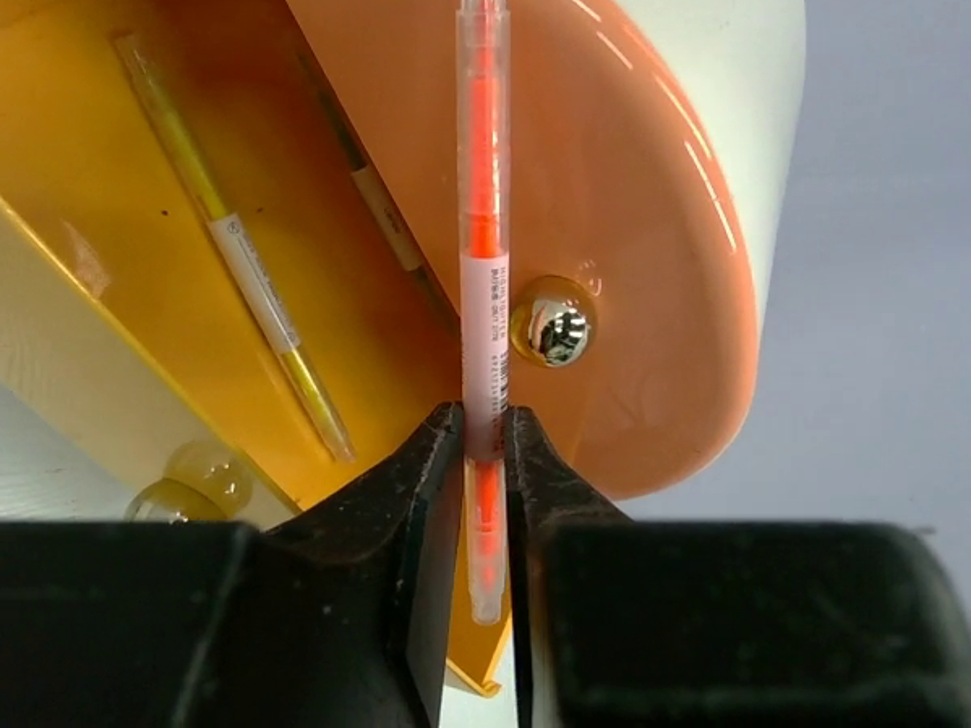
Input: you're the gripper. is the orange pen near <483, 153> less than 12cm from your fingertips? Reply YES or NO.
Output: YES
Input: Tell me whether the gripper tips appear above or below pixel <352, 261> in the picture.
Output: below
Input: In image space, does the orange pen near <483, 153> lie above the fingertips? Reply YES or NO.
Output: YES
